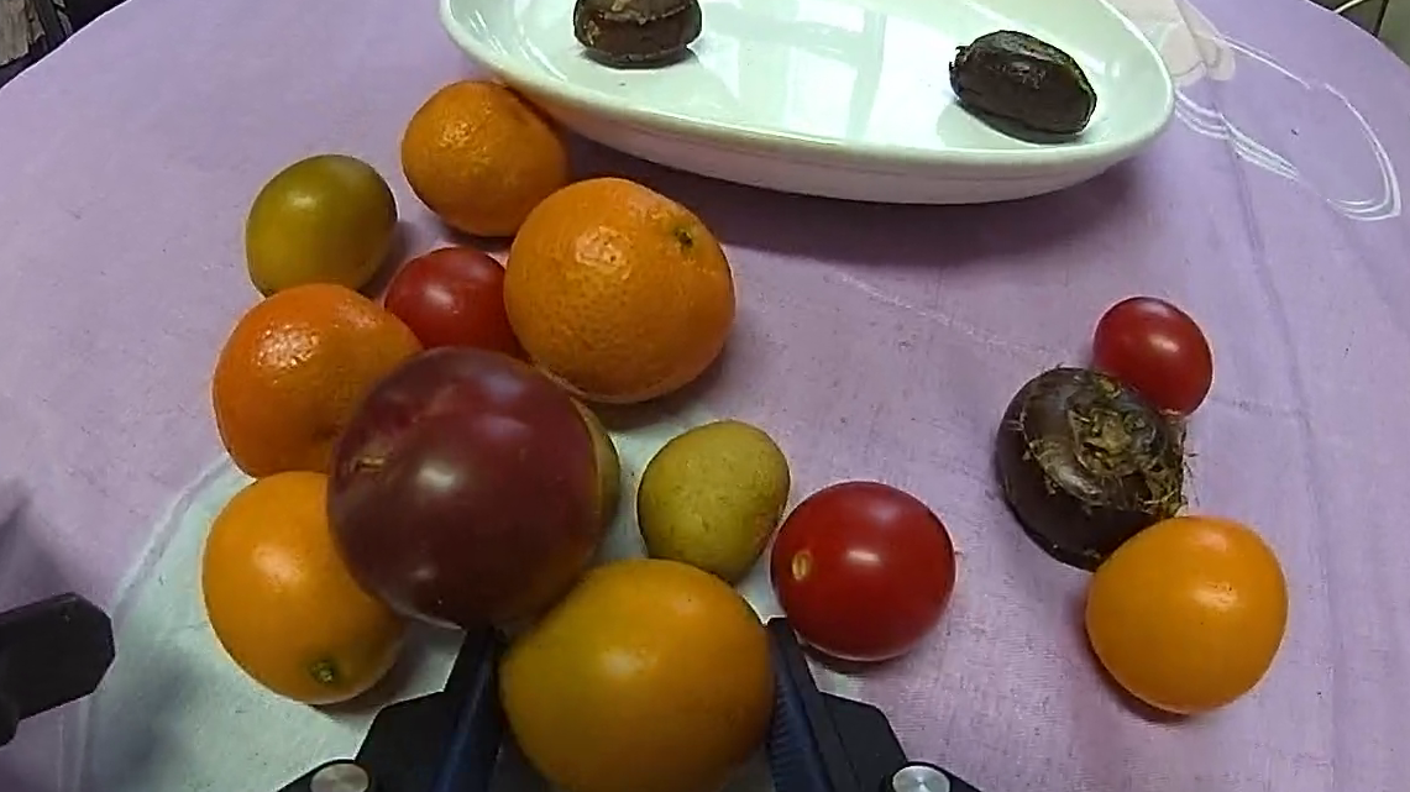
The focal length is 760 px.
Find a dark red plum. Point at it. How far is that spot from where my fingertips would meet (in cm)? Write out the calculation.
Where the fingertips would meet: at (640, 656), depth ~ 12.9 cm
Dark red plum: at (466, 505), depth ~ 9.0 cm
Forward = object depth - fingertip depth = 9.0 - 12.9 = -3.9 cm
Right of the fingertips ~ -2.1 cm
Down from the fingertips ~ -2.9 cm
Total distance = sqrt(forward**2 + right**2 + down**2) = sqrt((-3.9)**2 + (-2.1)**2 + (-2.9)**2) = 5.3 cm
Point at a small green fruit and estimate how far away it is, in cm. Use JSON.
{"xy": [713, 497], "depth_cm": 12.3}
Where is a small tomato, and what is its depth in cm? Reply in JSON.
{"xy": [1152, 355], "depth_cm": 13.5}
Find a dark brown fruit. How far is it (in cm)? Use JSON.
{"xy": [1090, 466], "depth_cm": 12.2}
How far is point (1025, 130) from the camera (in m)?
0.200
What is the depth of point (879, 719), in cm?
9.1
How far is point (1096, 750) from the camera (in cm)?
11.0
